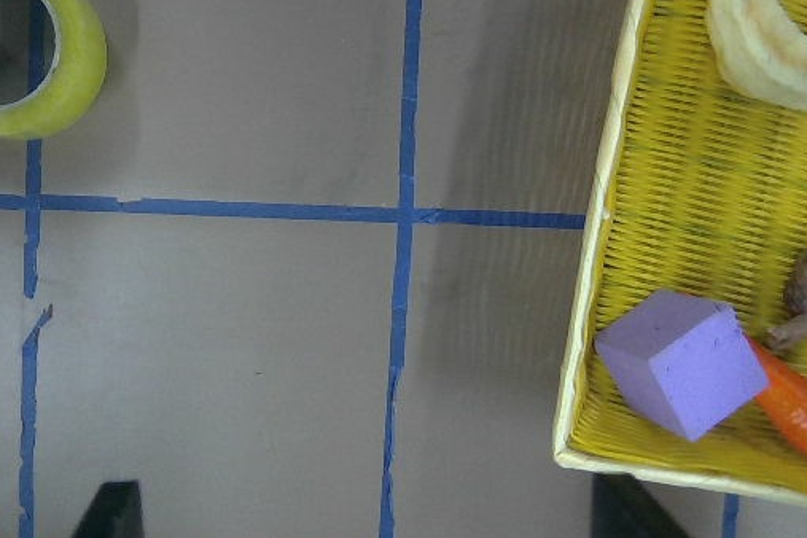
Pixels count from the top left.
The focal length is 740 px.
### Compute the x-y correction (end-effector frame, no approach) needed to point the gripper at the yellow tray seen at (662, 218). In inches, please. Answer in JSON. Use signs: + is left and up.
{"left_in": -8.6, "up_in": 1.2}

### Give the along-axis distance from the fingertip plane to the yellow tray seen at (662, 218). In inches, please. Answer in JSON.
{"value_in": 13.0}

